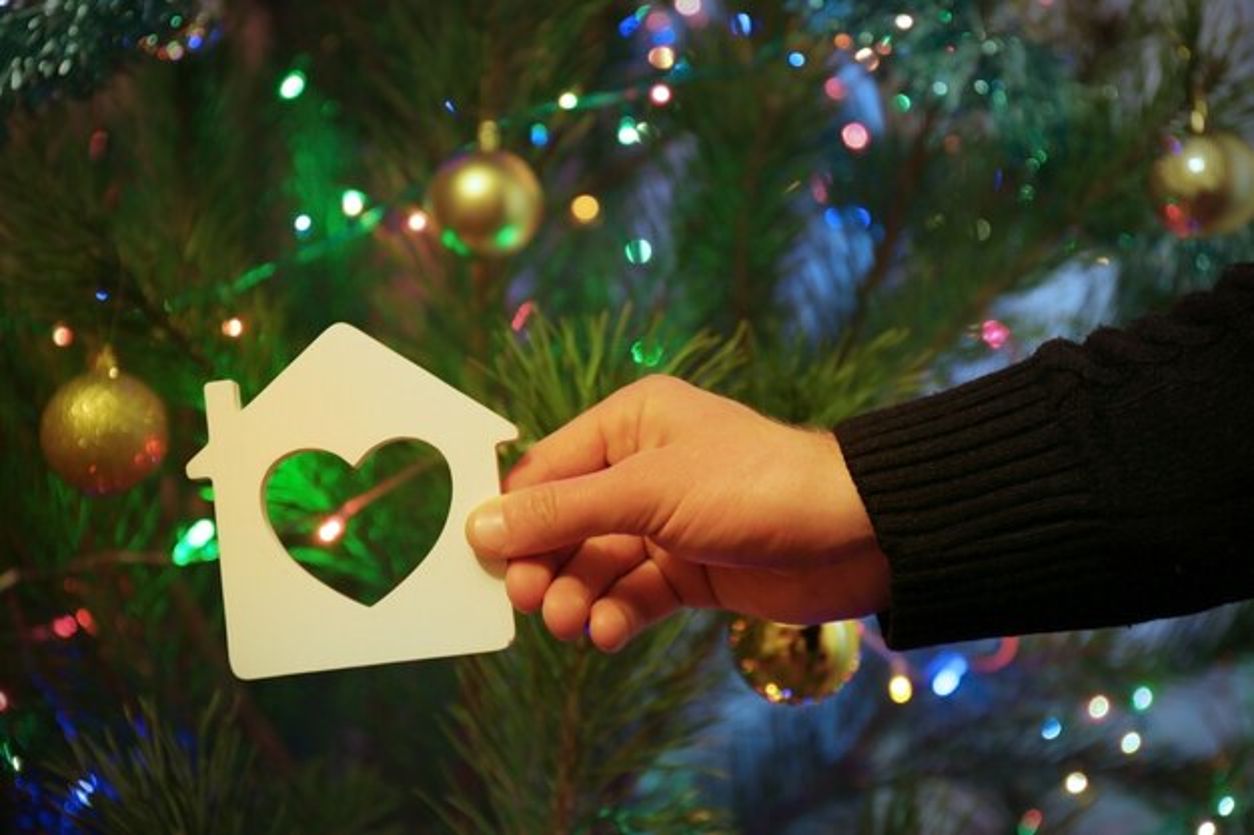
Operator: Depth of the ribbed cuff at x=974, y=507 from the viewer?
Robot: 73.1 cm
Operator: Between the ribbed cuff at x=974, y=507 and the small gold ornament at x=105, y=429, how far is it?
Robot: 31.4 cm
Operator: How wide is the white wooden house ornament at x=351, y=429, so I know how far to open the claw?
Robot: 11.0 cm
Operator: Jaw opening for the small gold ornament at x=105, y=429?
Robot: 5.3 cm
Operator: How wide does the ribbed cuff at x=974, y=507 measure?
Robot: 8.8 cm
